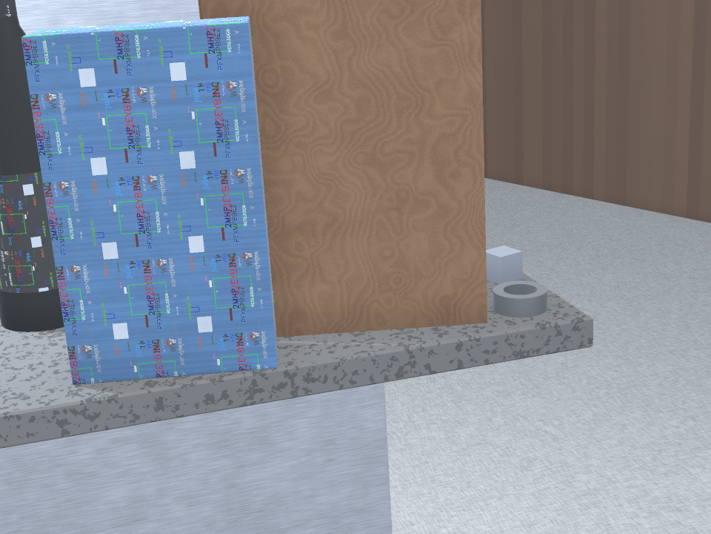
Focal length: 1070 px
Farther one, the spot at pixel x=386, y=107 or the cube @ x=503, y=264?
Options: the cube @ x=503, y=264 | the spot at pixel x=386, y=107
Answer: the cube @ x=503, y=264
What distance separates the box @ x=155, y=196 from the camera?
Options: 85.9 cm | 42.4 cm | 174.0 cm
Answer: 85.9 cm
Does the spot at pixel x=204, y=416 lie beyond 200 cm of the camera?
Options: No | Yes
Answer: No
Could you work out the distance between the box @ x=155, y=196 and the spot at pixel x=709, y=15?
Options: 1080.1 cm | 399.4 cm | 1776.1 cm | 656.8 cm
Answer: 399.4 cm
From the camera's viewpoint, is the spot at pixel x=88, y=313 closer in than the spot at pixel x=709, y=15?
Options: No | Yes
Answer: Yes
